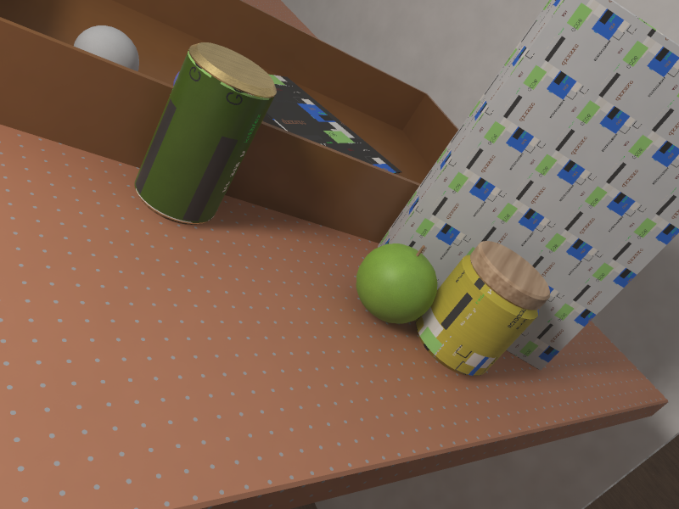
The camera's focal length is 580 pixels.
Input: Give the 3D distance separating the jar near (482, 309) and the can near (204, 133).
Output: Around 0.243 m
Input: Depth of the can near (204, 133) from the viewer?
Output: Around 0.397 m
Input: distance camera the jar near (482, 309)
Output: Around 0.442 m
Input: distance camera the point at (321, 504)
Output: Around 1.366 m
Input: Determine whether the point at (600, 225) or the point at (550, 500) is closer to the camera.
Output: The point at (600, 225)
